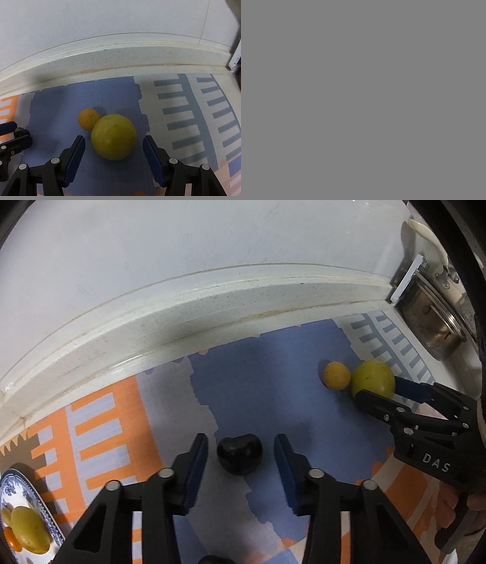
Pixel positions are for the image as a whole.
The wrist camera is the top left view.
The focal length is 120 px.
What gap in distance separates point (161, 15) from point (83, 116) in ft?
0.65

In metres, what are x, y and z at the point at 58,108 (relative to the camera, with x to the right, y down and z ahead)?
(-0.098, 0.016, 0.170)

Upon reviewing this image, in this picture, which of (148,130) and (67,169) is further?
(148,130)

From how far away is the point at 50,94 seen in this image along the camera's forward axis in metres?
0.18

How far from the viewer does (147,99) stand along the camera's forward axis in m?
0.17

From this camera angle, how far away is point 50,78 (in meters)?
0.21

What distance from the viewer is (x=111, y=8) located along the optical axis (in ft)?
0.47

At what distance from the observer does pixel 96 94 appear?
7.13 inches

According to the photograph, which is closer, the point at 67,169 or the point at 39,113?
the point at 67,169

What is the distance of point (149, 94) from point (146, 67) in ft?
0.20

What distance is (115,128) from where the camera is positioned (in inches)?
4.11

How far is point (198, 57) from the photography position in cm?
21.0

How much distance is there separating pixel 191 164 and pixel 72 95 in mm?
202

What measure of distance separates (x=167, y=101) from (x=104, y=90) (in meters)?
0.10

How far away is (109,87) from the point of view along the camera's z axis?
187 millimetres

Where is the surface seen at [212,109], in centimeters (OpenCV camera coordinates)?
(15.6, 1.7, 15.7)

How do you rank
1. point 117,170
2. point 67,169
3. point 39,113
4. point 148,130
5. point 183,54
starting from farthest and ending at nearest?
1. point 183,54
2. point 39,113
3. point 148,130
4. point 117,170
5. point 67,169

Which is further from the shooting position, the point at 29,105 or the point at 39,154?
the point at 29,105

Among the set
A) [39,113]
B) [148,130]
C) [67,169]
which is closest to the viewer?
[67,169]

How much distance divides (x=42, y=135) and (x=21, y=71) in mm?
147

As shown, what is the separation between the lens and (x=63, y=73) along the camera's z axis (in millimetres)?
208

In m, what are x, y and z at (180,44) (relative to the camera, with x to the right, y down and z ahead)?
(0.117, -0.103, 0.192)

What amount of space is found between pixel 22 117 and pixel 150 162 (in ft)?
0.72
